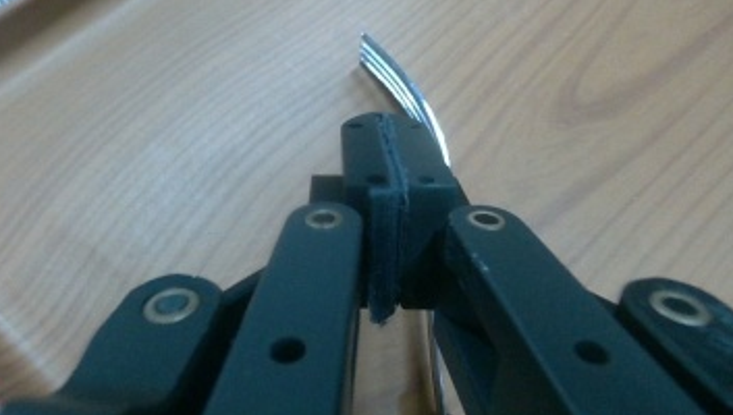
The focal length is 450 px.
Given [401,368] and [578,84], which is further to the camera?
[578,84]

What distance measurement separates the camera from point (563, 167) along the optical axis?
144 millimetres

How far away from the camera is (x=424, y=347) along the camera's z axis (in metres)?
0.126

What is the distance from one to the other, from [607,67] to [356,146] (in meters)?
0.108

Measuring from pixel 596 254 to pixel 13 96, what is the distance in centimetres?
17.0

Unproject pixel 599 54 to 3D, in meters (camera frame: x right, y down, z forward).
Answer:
(0.079, -0.052, 0.153)

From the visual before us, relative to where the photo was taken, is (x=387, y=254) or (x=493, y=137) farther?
(x=493, y=137)

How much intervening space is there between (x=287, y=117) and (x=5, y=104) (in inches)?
2.81

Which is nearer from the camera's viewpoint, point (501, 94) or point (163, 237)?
point (163, 237)

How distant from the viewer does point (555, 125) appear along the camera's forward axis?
0.146 metres

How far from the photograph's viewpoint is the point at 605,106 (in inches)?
5.95

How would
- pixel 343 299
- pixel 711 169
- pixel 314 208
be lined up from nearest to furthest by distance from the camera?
pixel 343 299, pixel 314 208, pixel 711 169

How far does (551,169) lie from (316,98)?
3.00 inches

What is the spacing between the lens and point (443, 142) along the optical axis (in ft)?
0.444

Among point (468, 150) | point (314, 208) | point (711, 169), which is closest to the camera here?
point (314, 208)

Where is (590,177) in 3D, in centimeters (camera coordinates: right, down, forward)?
(7.1, -1.0, 14.6)

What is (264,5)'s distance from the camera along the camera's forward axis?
0.128 metres

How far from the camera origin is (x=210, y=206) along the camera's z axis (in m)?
0.117

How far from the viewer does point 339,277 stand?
6.5 cm

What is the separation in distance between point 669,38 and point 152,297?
0.606 feet

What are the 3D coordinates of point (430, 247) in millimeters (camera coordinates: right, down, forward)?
(12, 8, 87)

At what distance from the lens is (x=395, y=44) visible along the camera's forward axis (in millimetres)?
136

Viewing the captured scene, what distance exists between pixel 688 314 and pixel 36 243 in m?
0.133
